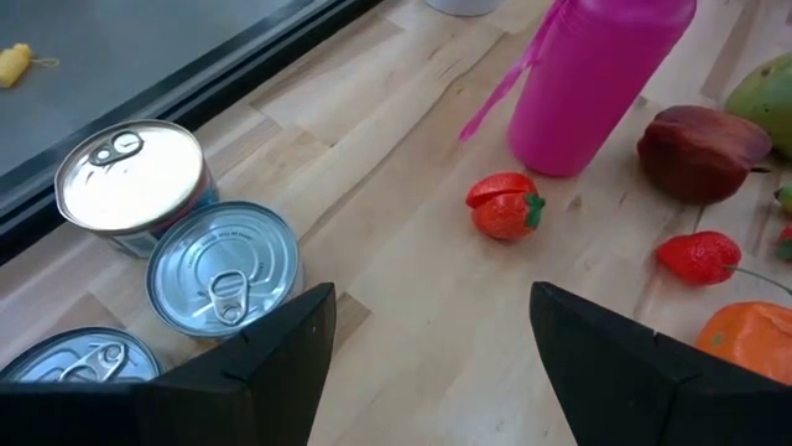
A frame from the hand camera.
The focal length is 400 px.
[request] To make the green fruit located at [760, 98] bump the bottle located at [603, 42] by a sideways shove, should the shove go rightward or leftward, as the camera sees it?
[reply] leftward
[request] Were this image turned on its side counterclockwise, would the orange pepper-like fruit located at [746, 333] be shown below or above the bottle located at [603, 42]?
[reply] above
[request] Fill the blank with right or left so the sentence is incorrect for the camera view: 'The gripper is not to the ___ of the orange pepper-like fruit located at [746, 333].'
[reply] left
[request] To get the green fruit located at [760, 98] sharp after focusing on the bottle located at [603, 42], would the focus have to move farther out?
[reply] yes
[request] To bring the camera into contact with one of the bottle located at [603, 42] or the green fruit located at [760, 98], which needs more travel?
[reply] the green fruit
